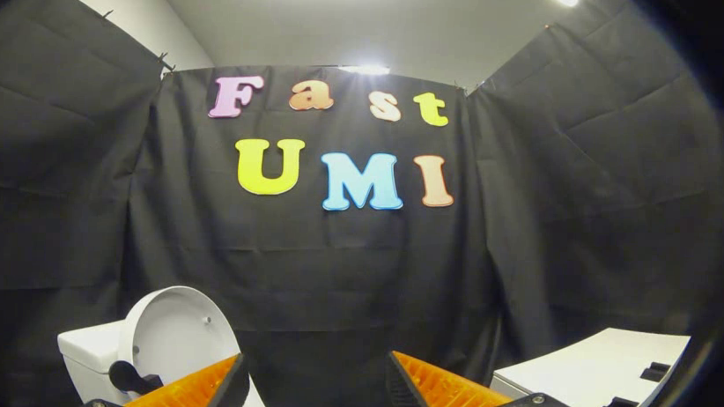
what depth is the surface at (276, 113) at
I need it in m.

I'd say 1.171m.

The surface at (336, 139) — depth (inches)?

Approximately 47.5in.

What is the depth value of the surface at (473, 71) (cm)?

190.9cm from the camera.

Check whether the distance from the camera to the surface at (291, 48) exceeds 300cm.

No.

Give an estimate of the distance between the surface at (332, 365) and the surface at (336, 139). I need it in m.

The distance is about 1.069m.

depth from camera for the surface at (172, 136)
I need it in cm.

Looks like 99.4cm.

